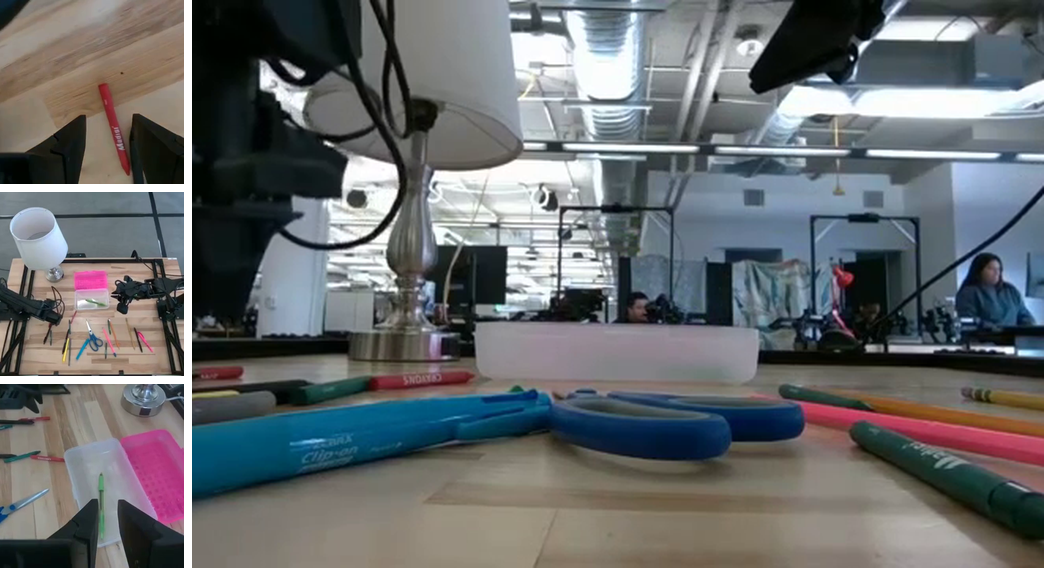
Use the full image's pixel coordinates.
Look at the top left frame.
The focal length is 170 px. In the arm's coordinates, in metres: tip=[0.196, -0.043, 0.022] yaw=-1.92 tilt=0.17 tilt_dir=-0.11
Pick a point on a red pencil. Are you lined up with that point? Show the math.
Red pencil: pixel (114, 129)
Spot straight below the gripper: (108, 108)
Gap right in the image ≈ 0.005 m
Gap up in the image ≈ -0.019 m
Image right, in the arm's axes = (cos(yaw), sin(yaw)) = (cos(-1.92), sin(-1.92)) = (-0.342, -0.940)
Image up, in the arm's axes = (-sin(yaw), cos(yaw)) = (0.940, -0.342)
Move = gap right · image right + gap up · image up = 0.005 · (-0.342, -0.940) + (-0.019) · (0.940, -0.342) = (-0.020, 0.002) m
Goal = tip + move = (0.196, -0.043) + (-0.020, 0.002) = (0.176, -0.041) m
Length of the move = √((-0.020)² + 0.002²) = 0.02010 m
Lined up (within 0.02 m)? 0.02010 ≥ 0.02, so no
